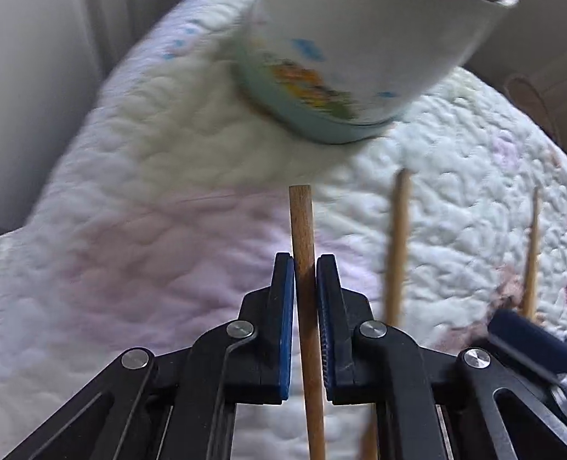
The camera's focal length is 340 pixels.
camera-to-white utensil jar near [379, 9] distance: 86 mm.
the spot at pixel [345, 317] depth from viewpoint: 88 mm.
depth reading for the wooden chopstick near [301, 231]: 120 mm.
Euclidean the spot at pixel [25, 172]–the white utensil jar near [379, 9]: 420 mm.
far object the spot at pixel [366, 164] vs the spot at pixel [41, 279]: The spot at pixel [366, 164].
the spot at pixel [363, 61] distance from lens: 109 mm.
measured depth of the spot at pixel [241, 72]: 158 mm.
